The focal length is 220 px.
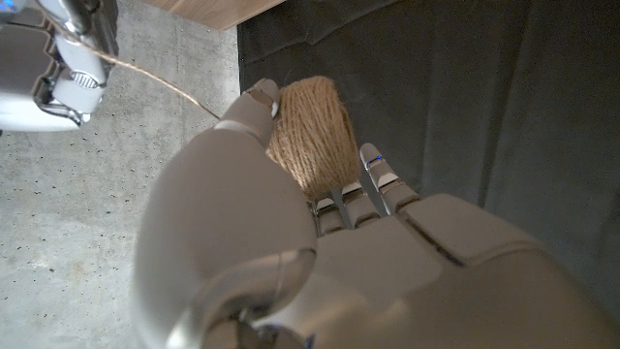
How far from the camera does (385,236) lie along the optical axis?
0.067 metres

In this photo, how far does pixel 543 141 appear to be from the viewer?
10.06 inches

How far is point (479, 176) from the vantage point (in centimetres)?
30.4

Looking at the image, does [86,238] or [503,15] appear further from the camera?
[86,238]

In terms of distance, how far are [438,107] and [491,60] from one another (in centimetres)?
7.5

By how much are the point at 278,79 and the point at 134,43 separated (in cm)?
44.6

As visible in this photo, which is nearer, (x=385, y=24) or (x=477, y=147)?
(x=477, y=147)

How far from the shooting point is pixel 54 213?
599mm

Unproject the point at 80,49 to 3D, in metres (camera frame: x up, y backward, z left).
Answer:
(0.068, -0.122, 0.127)

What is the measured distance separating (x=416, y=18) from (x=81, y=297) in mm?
1106

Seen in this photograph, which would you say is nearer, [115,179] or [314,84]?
[314,84]

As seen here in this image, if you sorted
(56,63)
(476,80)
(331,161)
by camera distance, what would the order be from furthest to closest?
(476,80) > (56,63) > (331,161)

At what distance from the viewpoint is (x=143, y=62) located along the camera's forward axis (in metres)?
0.672

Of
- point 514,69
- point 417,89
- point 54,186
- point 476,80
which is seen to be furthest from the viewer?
point 54,186

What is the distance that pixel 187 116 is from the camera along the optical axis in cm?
78.8

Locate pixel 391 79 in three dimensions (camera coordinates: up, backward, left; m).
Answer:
(0.166, -0.384, -0.154)

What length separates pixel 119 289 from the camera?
0.750m

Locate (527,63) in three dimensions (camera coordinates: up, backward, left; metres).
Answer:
(0.129, -0.260, -0.268)

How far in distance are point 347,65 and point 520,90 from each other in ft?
0.937

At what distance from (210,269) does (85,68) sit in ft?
0.542

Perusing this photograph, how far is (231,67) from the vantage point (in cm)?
86.5

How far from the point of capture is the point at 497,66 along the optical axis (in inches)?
11.01

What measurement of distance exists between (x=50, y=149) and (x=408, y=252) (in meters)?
0.874
